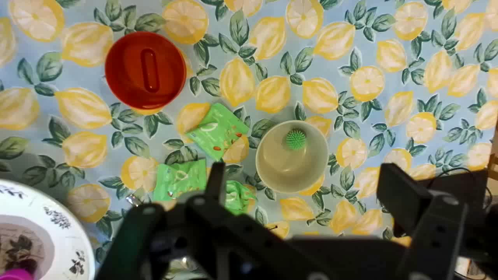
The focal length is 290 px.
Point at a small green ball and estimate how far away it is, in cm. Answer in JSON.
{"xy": [295, 139], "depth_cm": 56.7}
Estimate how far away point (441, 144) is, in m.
0.68
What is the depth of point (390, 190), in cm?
14.9
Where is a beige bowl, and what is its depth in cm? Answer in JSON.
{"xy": [274, 165], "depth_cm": 59.6}
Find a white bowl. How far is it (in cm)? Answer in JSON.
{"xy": [68, 240], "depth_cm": 53.8}
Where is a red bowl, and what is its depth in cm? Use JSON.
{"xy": [128, 73], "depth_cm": 49.4}
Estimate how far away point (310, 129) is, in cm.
55.1
